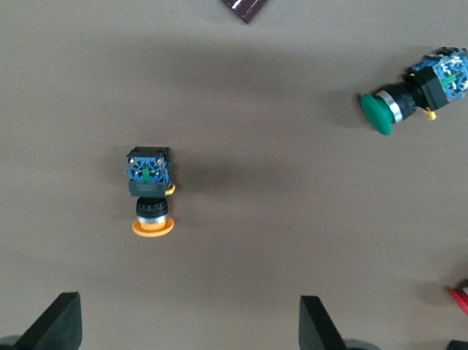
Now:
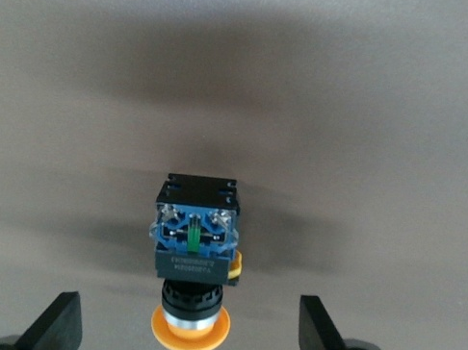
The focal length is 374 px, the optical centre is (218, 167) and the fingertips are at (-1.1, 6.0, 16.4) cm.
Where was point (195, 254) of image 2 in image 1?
[147, 182]
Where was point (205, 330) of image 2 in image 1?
[160, 224]
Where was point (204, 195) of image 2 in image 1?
[150, 153]
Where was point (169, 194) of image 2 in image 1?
[133, 153]
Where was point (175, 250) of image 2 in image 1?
[138, 180]
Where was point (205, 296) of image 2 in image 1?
[156, 205]
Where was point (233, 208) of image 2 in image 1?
[162, 157]
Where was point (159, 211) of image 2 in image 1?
[129, 161]
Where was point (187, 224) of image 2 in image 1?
[142, 167]
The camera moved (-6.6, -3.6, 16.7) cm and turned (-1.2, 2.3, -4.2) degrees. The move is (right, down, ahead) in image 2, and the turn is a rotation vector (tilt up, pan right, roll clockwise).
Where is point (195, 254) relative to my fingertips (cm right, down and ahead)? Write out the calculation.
In image 1: (147, 182)
Lens distortion: small
Without the rotation = (147, 182) rotated by (1.2, -2.3, 4.2) degrees = (131, 168)
Parallax in y = 168 - 254 = -86 px
Pixels from centre = 168 - 167 = 1 px
Depth = (focal length · move down - pixels from centre · move ahead) / parallax = (374 · (-3.6) - 1 · 16.7) / (-86) = (-1346.4 - 16.7) / (-86) = -1363.1 / (-86) = 15.8 cm
Right of the camera = (x - centre x) · depth / focal length = (195 - 218) · 15.8 / 374 = -1.0 cm
Down from the camera = (y - centre y) · depth / focal length = (254 - 167) · 15.8 / 374 = 3.7 cm
From the fingertips = (right, down, depth) - fingertips = (-1.0, 3.7, 15.8) - (-1.1, 6.0, 16.4) = (0.1, -2.3, -0.6) cm
Between the fingers? no
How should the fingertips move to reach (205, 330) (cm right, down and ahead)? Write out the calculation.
In image 1: (160, 224)
Lens distortion: small
Without the rotation = (160, 224) rotated by (1.2, -2.3, 4.2) degrees = (141, 211)
Parallax in y = 211 - 330 = -119 px
Pixels from centre = 211 - 167 = 44 px
Depth = (focal length · move down - pixels from centre · move ahead) / parallax = (374 · (-3.6) - 44 · 16.7) / (-119) = (-1346.4 - 734.8) / (-119) = -2081.2 / (-119) = 17.5 cm
Right of the camera = (x - centre x) · depth / focal length = (205 - 218) · 17.5 / 374 = -0.6 cm
Down from the camera = (y - centre y) · depth / focal length = (330 - 167) · 17.5 / 374 = 7.6 cm
From the fingertips = (right, down, depth) - fingertips = (-0.6, 7.6, 17.5) - (-1.1, 6.0, 16.4) = (0.5, 1.6, 1.1) cm
Between the fingers? no
